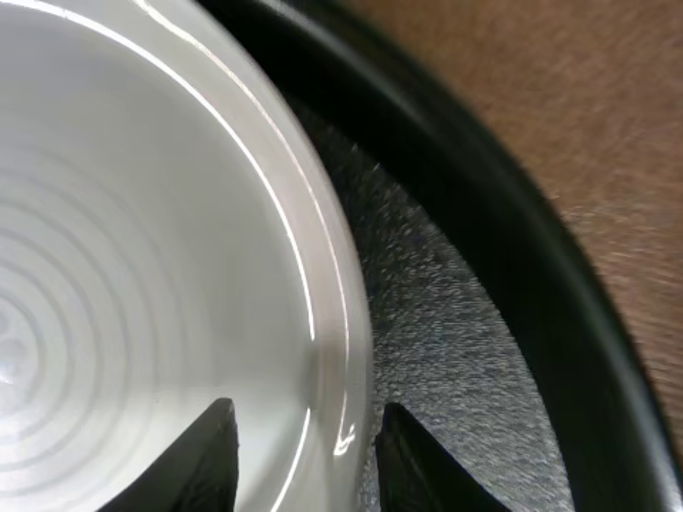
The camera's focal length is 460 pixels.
Depth-wise, along the approach, the plate at (107, 279) lies in front of the fingers by 1.0 inches.
Relative to the jaws, the side-to-side position of the plate at (107, 279) is 1.8 inches to the left.
From the hand camera's perspective, the plate at (107, 279) is offset from the gripper centerline by 0.8 inches up.
